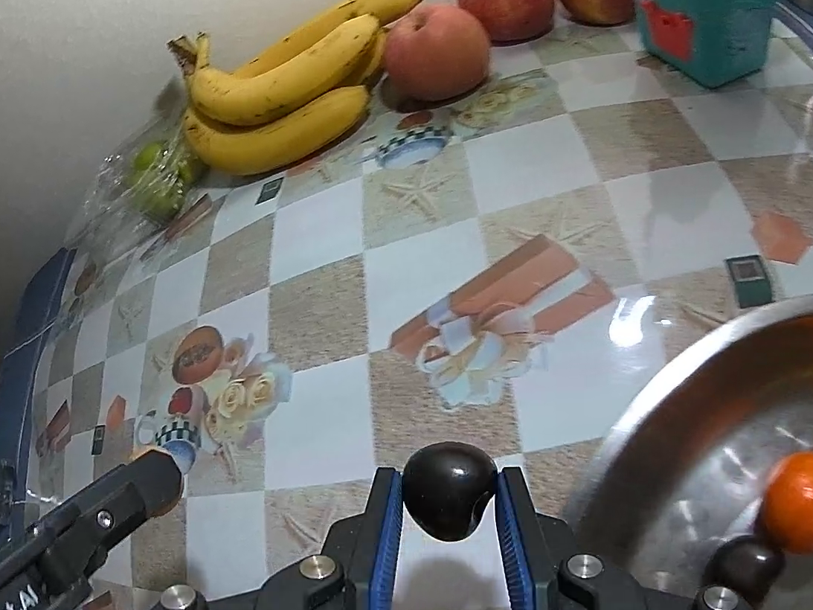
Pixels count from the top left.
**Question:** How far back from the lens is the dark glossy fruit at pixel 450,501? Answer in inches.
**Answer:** About 4.4 in.

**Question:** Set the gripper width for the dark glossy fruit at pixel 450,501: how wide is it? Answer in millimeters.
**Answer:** About 24 mm.

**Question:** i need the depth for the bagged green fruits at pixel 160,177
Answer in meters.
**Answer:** About 0.316 m.

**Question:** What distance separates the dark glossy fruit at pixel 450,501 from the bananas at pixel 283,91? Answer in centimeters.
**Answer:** About 29.4 cm.

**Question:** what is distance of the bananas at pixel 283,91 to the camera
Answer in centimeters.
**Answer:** About 26.3 cm.

